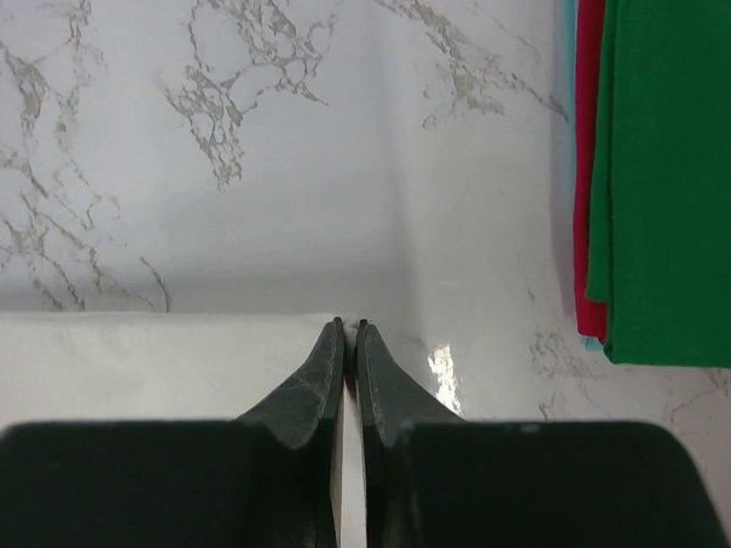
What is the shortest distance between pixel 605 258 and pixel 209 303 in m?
0.155

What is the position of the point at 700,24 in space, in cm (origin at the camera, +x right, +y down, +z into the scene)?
(10.4, -7.8, 14.7)

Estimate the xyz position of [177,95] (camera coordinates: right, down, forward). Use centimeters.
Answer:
(-8.0, -7.5, 19.6)

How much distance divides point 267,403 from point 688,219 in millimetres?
147

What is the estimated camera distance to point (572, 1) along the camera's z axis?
0.619 feet

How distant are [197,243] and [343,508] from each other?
13.5cm

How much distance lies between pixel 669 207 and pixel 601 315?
4.4cm

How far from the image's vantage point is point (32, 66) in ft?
0.649

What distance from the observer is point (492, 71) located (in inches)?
7.53

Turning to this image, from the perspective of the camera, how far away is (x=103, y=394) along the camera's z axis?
0.698 feet

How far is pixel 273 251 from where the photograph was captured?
0.198 m

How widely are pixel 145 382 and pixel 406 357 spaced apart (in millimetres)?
118

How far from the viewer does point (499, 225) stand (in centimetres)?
19.4

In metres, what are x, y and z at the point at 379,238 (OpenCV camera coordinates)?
(0.006, -0.015, 0.196)

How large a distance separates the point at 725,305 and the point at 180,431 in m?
0.181

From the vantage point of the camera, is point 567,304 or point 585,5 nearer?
point 585,5

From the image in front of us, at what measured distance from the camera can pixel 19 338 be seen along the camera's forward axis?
20.6 centimetres

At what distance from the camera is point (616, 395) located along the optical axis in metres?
0.197

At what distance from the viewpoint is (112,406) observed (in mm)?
214

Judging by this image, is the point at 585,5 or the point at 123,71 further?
the point at 123,71
